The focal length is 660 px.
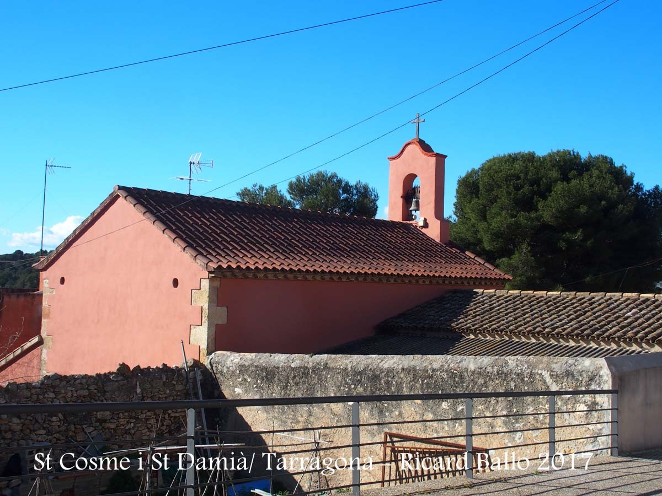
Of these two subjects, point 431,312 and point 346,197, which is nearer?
point 431,312

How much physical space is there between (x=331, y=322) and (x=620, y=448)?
7.83m

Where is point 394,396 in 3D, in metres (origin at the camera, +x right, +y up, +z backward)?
(0.45, -1.06, -4.71)

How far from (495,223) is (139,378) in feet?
54.6

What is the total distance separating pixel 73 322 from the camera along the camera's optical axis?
14617 mm

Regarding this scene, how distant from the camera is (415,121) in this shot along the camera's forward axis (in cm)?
1867

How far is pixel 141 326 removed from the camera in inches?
519

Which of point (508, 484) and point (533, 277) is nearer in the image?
point (508, 484)

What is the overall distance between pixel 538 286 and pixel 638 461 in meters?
17.8

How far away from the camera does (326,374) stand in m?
10.2

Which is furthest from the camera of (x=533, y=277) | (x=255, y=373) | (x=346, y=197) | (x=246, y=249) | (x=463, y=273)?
(x=346, y=197)

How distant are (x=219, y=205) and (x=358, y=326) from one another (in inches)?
164

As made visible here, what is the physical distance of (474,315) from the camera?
46.1ft

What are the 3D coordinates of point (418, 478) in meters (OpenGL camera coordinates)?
(1.07, -2.80, -8.03)

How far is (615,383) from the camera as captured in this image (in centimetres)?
702

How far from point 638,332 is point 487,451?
4.94m

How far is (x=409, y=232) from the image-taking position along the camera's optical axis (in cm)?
1819

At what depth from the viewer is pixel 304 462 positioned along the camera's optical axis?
9781 mm

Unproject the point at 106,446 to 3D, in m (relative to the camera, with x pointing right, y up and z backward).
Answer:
(-3.60, -3.19, -10.63)

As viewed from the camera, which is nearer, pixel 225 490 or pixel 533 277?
pixel 225 490

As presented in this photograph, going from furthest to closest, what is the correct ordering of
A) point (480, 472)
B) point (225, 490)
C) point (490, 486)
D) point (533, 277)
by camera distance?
point (533, 277) > point (225, 490) > point (480, 472) > point (490, 486)

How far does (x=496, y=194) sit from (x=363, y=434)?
17401mm

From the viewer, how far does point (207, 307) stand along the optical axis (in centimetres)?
1182
